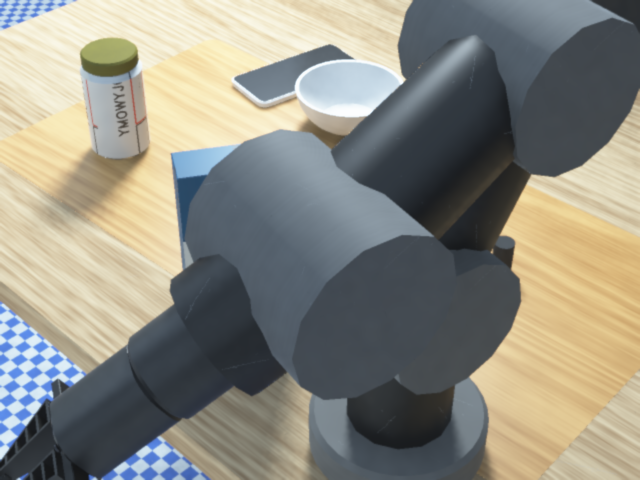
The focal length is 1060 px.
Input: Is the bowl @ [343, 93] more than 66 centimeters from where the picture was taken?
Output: Yes
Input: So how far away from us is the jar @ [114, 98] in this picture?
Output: Around 104.6 centimeters
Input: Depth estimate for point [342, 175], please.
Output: Around 55.1 centimeters
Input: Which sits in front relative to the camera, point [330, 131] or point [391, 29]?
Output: Point [330, 131]
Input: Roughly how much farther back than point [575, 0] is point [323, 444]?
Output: Around 15.9 centimeters
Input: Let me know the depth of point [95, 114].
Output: Around 106.2 centimeters
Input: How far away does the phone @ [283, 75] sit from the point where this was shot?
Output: Around 121.7 centimeters
